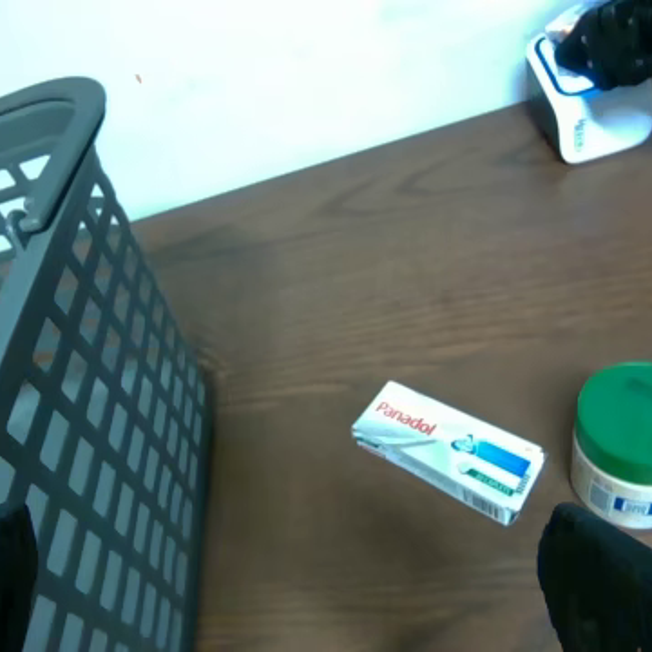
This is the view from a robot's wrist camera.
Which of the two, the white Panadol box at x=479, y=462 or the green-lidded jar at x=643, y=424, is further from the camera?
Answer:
white Panadol box
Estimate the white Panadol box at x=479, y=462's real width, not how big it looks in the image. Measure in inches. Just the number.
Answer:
2
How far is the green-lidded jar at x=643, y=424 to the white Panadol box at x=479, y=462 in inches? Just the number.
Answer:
4
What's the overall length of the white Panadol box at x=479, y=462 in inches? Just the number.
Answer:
5
